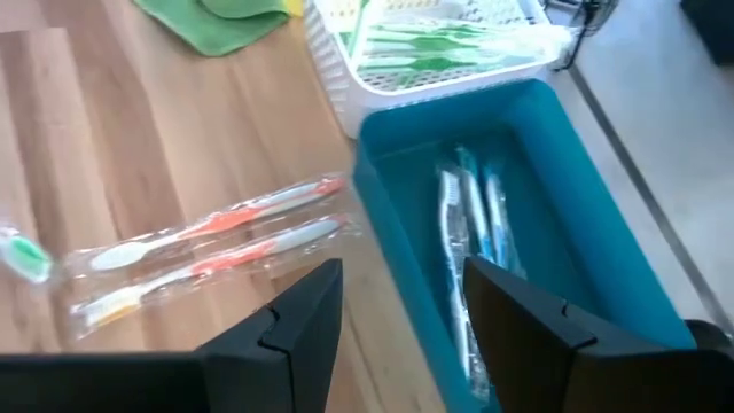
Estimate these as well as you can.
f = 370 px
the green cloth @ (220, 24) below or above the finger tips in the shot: Above
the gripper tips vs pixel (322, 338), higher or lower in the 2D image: Higher
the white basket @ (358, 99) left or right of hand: Left
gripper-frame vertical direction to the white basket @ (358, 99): Up
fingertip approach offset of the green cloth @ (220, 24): 26.8cm
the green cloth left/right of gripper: Left
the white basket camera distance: 26.3cm
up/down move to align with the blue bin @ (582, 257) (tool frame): Down: 10.7cm
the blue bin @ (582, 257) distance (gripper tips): 29.2cm
